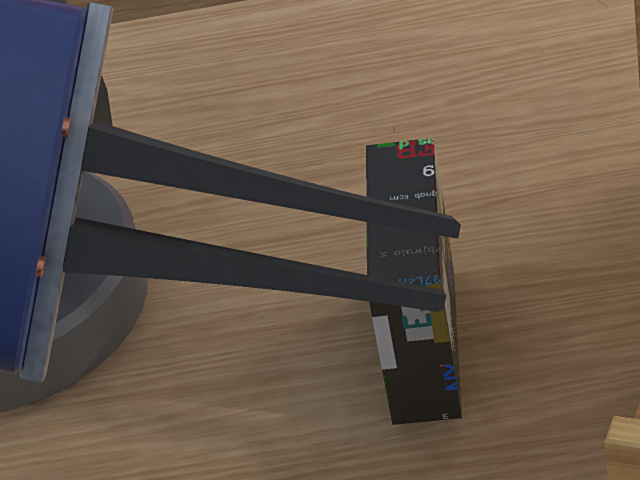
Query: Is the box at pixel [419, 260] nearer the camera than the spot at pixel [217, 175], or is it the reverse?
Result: the spot at pixel [217, 175]
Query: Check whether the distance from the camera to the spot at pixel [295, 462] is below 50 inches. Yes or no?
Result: yes
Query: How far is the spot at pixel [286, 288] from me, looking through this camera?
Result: 20.2 inches, roughly.
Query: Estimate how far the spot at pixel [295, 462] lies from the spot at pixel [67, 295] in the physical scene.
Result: Somewhere around 4.9 inches.
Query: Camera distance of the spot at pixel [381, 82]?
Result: Estimated at 39.7 inches.
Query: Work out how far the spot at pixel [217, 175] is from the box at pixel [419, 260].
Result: I get 11.6 inches.
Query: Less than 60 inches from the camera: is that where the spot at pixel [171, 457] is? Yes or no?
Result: yes
